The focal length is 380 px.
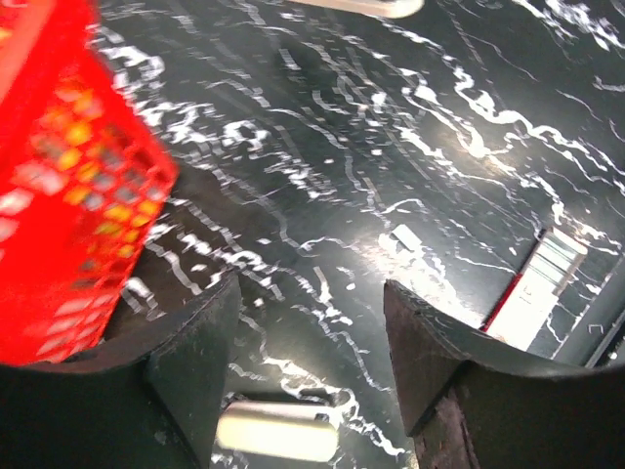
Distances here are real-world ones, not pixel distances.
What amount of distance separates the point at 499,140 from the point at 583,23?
156mm

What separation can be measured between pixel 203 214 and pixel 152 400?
320 mm

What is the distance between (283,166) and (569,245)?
29.0cm

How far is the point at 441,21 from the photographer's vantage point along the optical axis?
0.40m

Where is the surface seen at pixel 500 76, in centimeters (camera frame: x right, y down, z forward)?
(19.3, -16.7, 38.9)

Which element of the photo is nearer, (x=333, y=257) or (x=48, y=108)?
(x=48, y=108)

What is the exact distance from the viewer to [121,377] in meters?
0.06

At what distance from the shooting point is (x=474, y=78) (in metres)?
0.39

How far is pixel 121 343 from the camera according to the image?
84 millimetres

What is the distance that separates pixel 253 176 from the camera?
1.253 ft

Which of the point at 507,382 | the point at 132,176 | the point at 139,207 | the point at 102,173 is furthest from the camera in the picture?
the point at 139,207

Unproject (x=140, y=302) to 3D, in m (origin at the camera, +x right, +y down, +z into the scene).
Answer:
(-0.170, 0.063, 0.372)

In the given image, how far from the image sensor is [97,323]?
340 millimetres

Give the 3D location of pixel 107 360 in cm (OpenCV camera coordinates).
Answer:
(-3.9, 2.3, 7.1)

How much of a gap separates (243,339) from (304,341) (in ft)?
0.19

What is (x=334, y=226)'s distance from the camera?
377 millimetres

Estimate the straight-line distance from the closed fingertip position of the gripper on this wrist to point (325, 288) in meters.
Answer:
0.23

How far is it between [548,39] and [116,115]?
420mm

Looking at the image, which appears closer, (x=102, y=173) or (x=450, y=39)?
(x=102, y=173)

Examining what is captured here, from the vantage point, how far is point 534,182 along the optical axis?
380 millimetres

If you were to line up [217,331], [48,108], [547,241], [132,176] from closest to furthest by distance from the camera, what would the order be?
1. [217,331]
2. [48,108]
3. [132,176]
4. [547,241]

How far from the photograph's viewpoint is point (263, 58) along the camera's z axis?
393mm

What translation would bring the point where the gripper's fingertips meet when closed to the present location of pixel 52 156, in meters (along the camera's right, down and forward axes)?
(-0.130, -0.060, 0.041)

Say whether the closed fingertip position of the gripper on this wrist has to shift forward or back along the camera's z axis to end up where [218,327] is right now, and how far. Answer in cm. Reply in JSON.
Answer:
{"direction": "back", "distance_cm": 2.8}

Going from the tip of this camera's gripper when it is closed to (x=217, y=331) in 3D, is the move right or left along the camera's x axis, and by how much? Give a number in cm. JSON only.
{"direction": "left", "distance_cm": 2.9}

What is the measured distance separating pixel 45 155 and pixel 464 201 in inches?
13.46
